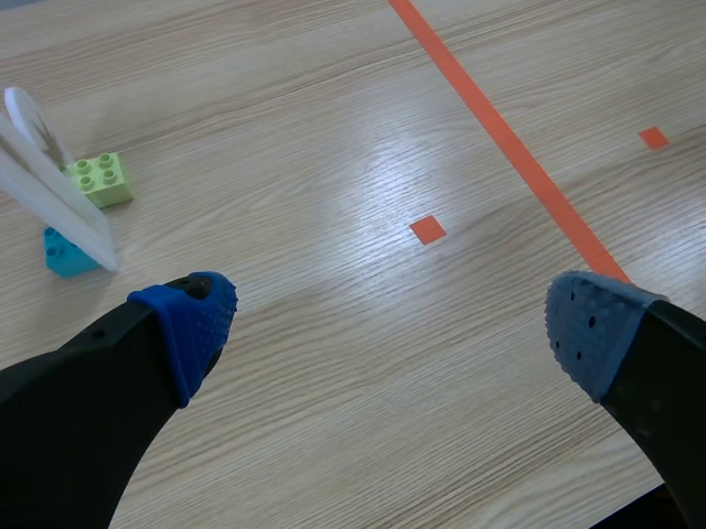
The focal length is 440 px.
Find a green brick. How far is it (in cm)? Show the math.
Location: (103, 180)
Edges: (91, 159), (108, 206)
Size in pixels = √((108 - 91)² + (206 - 159)²) = 50 px
True size ≈ 3.7 cm
Depth = focal length × true size / size in pixels = 440 × 3.7 / 50 = 32.6 cm
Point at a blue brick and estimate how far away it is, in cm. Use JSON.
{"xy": [70, 251], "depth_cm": 28.9}
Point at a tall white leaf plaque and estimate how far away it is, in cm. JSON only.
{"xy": [50, 193], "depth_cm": 24.9}
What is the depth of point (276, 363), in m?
0.28
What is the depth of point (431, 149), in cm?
35.0
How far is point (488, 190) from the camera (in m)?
0.34
